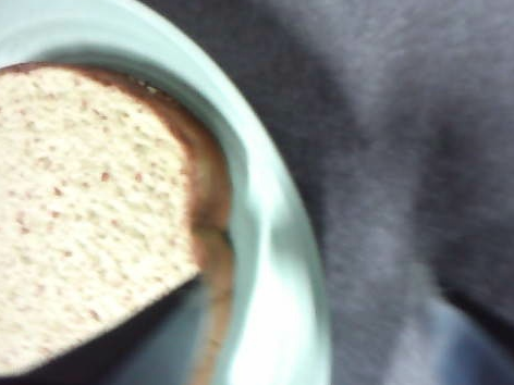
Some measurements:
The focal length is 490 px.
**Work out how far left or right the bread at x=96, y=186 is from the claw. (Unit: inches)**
2.6 in to the left to line up with the bread at x=96, y=186.

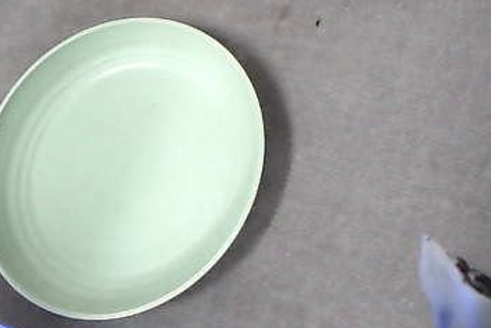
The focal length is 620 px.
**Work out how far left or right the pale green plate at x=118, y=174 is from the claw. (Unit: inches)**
2.5 in to the left to line up with the pale green plate at x=118, y=174.

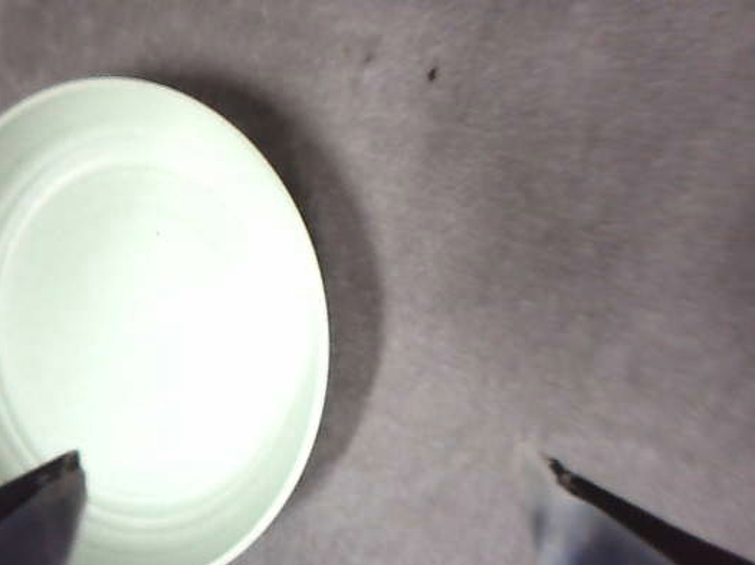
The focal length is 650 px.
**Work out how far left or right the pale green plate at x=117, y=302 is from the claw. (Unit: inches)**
3.1 in to the left to line up with the pale green plate at x=117, y=302.

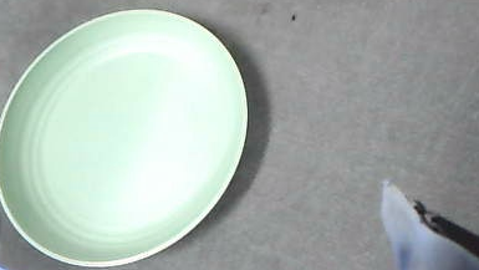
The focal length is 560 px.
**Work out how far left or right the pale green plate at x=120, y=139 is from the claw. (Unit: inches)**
2.3 in to the left to line up with the pale green plate at x=120, y=139.

